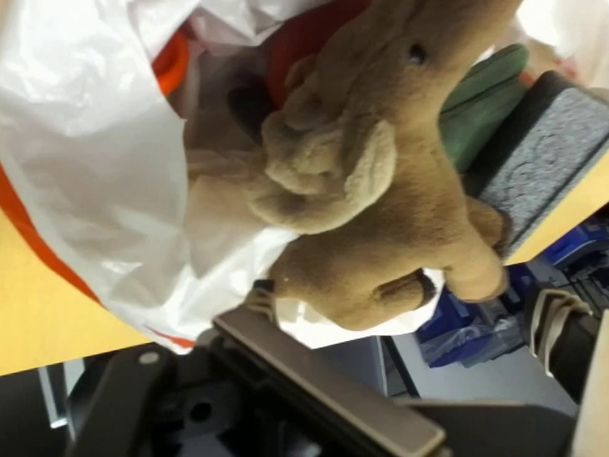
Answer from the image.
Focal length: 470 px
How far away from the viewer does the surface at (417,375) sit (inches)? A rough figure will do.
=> ~134 inches
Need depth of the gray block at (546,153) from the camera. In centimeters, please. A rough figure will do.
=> ~25 centimeters
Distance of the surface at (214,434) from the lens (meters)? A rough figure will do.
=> ~0.12 meters
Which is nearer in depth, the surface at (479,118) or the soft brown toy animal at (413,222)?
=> the soft brown toy animal at (413,222)
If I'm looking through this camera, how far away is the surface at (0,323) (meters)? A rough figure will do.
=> ~0.38 meters
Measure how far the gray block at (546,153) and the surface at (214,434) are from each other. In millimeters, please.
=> ~225 millimeters
